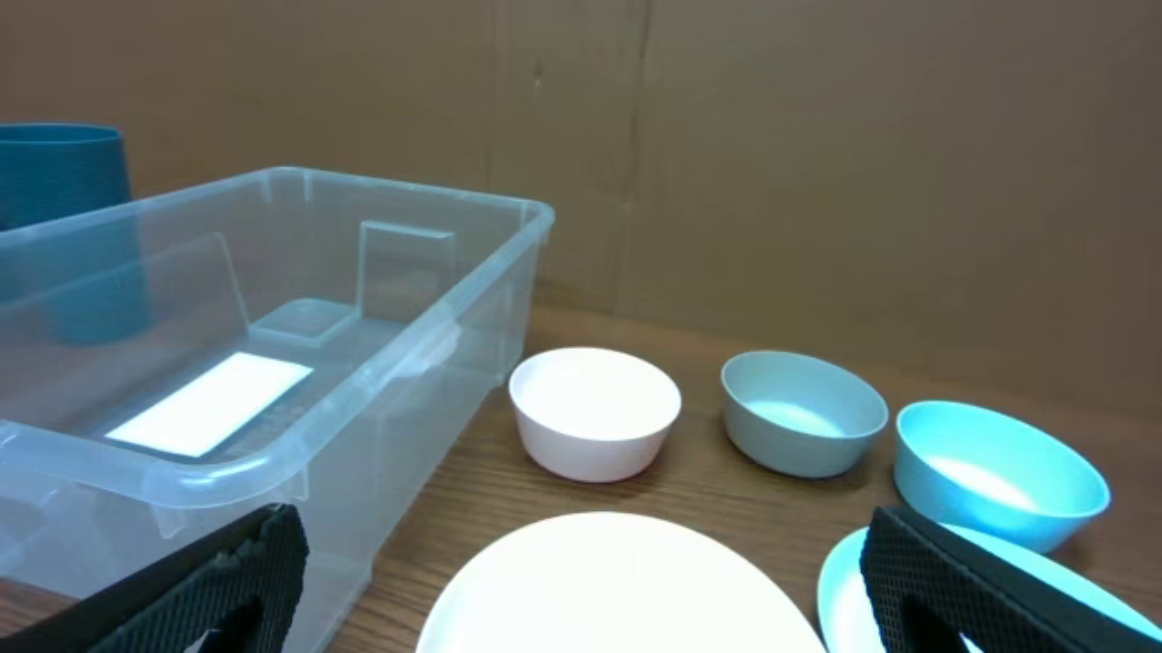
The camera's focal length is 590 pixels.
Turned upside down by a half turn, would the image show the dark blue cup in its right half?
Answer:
Yes
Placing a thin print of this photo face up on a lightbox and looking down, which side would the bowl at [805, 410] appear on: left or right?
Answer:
Right
